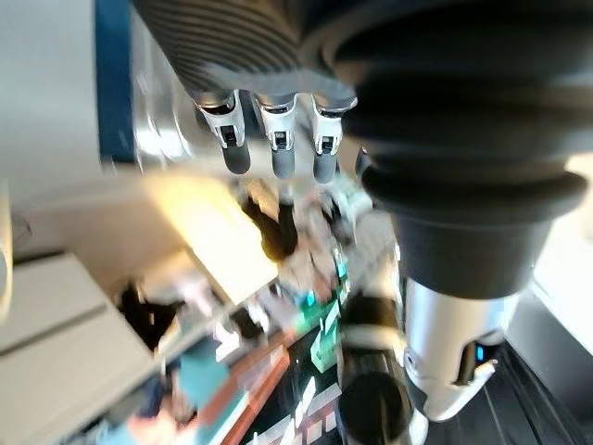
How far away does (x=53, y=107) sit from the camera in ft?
0.981

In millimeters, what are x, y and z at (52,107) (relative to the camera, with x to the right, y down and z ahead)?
(-258, -136, 298)

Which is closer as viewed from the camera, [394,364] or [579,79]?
[579,79]

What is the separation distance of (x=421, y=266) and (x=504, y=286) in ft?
0.063

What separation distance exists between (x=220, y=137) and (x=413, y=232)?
4.61 inches

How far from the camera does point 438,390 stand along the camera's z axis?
97mm

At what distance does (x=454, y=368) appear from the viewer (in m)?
0.090

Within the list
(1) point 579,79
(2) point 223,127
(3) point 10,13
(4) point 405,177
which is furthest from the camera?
(3) point 10,13

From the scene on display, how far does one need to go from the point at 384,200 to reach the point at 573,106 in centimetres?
3.5

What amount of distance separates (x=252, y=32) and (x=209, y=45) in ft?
0.044

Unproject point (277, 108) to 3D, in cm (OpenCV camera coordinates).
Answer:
(-1.2, -6.2, 13.8)

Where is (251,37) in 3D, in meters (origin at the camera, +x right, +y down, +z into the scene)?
(-0.011, -0.044, 0.063)

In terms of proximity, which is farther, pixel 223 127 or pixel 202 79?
pixel 223 127

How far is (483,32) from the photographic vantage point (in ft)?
0.135

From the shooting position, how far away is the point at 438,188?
60 mm

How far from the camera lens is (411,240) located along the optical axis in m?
0.075

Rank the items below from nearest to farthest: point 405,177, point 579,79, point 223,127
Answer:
point 579,79
point 405,177
point 223,127

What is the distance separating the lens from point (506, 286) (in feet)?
0.233

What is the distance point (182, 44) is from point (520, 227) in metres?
0.087

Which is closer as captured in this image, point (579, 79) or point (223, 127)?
point (579, 79)

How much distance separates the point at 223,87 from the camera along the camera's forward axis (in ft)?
0.283

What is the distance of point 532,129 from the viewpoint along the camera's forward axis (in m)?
0.047

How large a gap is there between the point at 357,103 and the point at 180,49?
47 mm
